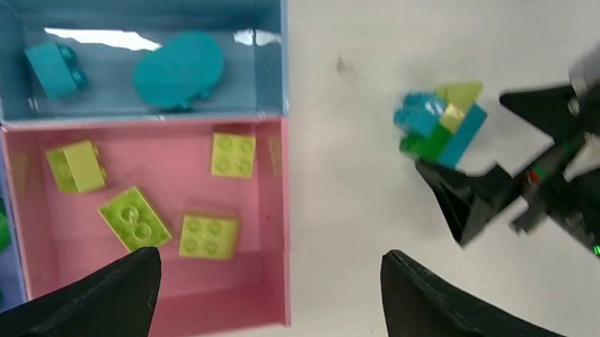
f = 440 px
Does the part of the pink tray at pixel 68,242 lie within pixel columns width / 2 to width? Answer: No.
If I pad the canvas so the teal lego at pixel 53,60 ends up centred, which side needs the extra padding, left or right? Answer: Left.
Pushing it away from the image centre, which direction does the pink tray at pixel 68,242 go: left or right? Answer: Left.
